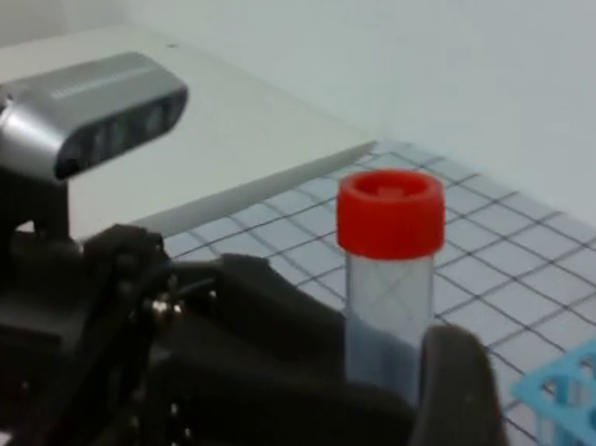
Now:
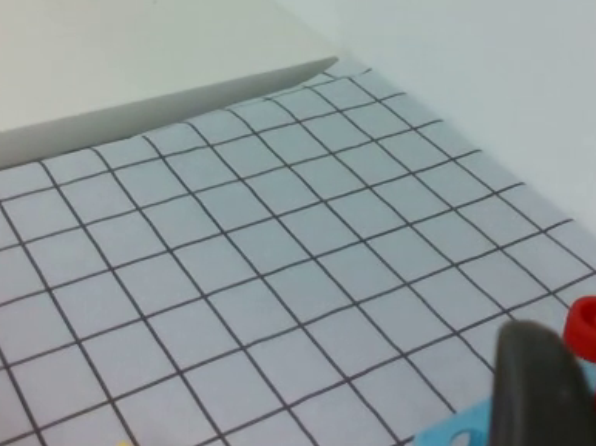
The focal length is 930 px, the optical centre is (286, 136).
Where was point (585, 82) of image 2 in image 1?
[595, 111]
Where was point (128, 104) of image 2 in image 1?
[209, 197]
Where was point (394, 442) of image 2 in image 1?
hidden
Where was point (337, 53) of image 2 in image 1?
[376, 137]
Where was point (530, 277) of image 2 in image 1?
[580, 280]
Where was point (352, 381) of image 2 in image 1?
hidden
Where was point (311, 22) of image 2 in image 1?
[349, 115]
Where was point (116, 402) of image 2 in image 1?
hidden
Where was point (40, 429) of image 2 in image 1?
hidden
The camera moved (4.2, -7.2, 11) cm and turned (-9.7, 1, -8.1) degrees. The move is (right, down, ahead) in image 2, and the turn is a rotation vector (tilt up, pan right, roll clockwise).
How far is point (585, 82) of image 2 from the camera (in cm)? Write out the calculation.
Match in image 1: (595, 111)
Lens distortion: small
With the camera's turn undone = (595, 111) rotated by (9.7, -1, 8.1) degrees = (593, -4)
Disparity in y = -4 - 82 = -86 px
Pixels from centre = -4 - 136 = -140 px
Depth = (focal length · move down - pixels from centre · move ahead) / disparity = (930 · (-7.2) - (-140) · 11) / (-86) = (-6696 - (-1540)) / (-86) = -5156 / (-86) = 60.0 cm
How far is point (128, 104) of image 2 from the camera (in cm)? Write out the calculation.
Match in image 1: (209, 197)
Lens distortion: small
With the camera's turn undone = (209, 197) rotated by (9.7, -1, 8.1) degrees = (196, 27)
Disparity in y = 27 - 104 = -77 px
Pixels from centre = 27 - 136 = -109 px
Depth = (focal length · move down - pixels from centre · move ahead) / disparity = (930 · (-7.2) - (-109) · 11) / (-77) = (-6696 - (-1199)) / (-77) = -5497 / (-77) = 71.4 cm
